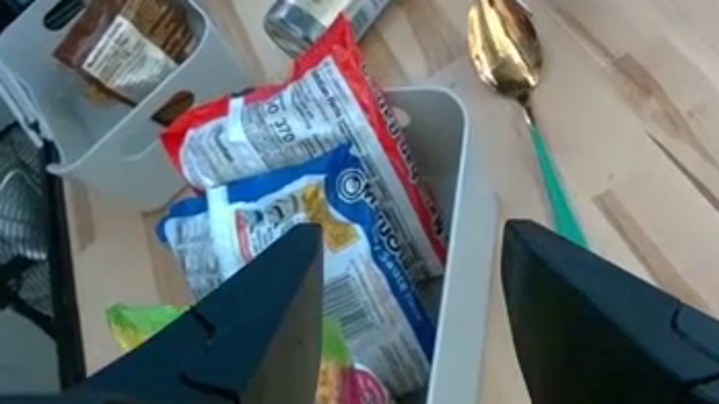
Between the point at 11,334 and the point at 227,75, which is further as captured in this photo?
the point at 11,334

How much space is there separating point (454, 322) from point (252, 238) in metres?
0.094

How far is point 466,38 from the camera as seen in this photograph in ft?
1.394

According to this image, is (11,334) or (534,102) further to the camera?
(11,334)

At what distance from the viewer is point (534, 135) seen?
0.373m

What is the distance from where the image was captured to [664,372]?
66mm

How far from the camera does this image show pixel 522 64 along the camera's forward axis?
379mm

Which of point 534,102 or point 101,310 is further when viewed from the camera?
point 101,310

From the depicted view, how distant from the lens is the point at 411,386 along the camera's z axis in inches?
12.55

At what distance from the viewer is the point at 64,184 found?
0.530 metres

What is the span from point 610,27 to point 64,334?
399 mm

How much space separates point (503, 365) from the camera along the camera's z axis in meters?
0.331

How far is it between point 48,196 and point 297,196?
12.54 inches

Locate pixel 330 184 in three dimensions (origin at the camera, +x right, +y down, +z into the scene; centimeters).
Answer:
(-1.3, -0.8, 30.3)

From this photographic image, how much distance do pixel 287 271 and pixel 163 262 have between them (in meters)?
0.382

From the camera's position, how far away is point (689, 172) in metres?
0.331

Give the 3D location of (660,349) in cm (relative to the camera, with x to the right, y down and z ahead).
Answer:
(3.0, 1.5, 6.8)
